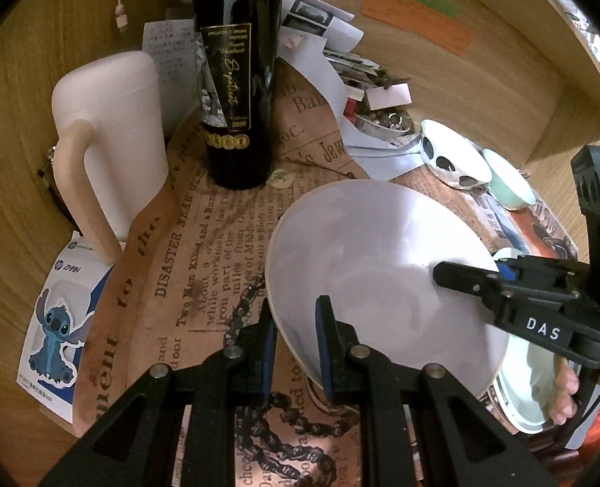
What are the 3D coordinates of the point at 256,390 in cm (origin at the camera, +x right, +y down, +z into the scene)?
(-1.3, 4.5, 6.6)

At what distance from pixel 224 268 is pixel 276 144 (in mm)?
151

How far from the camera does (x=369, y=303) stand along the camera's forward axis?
0.167 metres

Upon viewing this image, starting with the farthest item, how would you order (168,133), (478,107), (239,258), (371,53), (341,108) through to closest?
1. (478,107)
2. (371,53)
3. (341,108)
4. (168,133)
5. (239,258)

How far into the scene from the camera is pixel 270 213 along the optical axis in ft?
0.702

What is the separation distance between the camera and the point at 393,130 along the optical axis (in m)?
0.311

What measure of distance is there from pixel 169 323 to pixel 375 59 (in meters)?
0.448

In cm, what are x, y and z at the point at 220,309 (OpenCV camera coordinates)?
(-5.3, 4.4, 15.4)

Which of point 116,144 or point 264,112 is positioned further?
point 264,112

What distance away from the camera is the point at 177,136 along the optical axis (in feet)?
0.715

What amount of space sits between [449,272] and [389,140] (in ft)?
0.809

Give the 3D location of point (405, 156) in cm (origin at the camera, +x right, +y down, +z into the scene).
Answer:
(15.6, -12.8, 32.7)

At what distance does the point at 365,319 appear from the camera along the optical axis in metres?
0.160

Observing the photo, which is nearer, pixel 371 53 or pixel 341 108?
pixel 341 108

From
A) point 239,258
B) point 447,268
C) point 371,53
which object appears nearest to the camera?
point 447,268

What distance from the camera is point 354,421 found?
0.117m

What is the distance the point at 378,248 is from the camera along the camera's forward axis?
6.95 inches

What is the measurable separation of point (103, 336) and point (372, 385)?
0.151 meters

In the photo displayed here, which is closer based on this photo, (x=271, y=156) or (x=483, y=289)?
(x=483, y=289)

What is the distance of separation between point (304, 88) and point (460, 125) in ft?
1.212

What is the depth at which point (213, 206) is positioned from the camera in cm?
22.9

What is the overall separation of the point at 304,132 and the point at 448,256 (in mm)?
185

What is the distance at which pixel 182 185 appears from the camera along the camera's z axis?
213 millimetres
